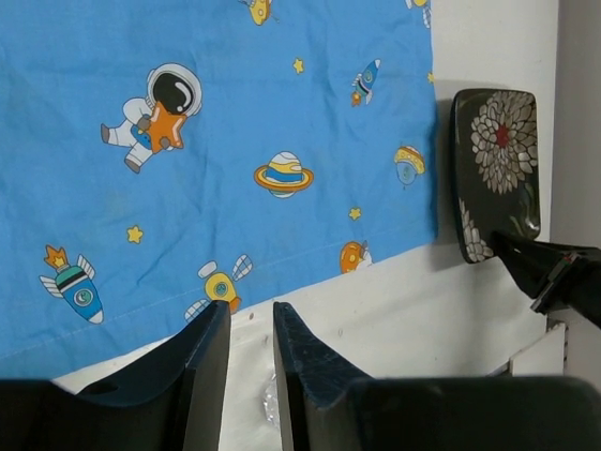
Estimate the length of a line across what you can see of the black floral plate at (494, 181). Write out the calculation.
True size ≈ 16.9 cm
Edges: (491, 89), (496, 229)
Size in the image = √((496 - 491)² + (229 - 89)²) = 140 px
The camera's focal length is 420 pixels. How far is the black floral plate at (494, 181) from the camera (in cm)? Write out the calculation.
Distance from the camera = focal length · true size / size in the image = 420 · 16.9 / 140 = 50.7 cm
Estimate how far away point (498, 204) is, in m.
0.524
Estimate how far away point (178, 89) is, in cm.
28.6
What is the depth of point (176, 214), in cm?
29.7
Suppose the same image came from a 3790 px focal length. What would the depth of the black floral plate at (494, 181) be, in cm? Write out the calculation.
Distance from the camera = focal length · true size / size in the image = 3790 · 16.9 / 140 = 457.5 cm
